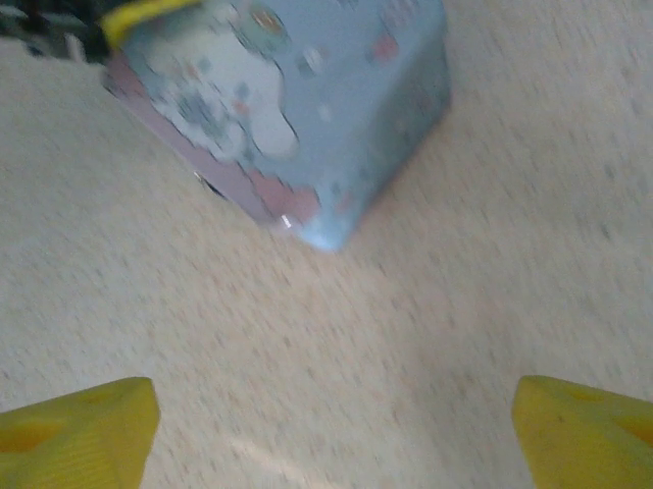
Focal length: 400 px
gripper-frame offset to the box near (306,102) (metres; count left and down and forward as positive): (0.012, -0.051, 0.128)
